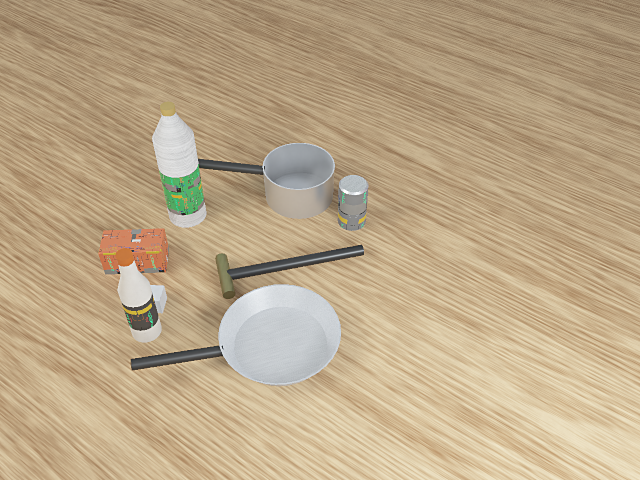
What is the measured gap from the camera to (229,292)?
1.434 metres

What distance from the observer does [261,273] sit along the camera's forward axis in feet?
4.863

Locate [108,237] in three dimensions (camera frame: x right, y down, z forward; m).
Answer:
(-0.458, -0.005, 1.476)

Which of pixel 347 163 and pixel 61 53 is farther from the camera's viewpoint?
pixel 61 53

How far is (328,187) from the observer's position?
1.592m

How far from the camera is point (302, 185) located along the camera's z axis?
1691 millimetres

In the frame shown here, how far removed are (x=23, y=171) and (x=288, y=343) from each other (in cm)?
86.6

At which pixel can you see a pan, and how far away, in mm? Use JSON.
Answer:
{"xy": [269, 337], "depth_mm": 1377}

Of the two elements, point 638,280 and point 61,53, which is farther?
point 61,53

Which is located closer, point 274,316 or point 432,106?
point 274,316

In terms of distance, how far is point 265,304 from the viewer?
4.668 ft

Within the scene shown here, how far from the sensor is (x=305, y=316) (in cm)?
141.3

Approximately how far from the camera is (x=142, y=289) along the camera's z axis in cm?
127.4

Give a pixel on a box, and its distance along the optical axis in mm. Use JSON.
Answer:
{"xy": [142, 246], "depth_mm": 1458}

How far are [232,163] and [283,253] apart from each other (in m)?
0.246

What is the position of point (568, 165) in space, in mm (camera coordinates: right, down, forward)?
(640, -192, 1755)

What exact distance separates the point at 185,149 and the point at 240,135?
1.344 feet

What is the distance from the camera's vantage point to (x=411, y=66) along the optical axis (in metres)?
2.070

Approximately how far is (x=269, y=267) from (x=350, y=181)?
0.264 m
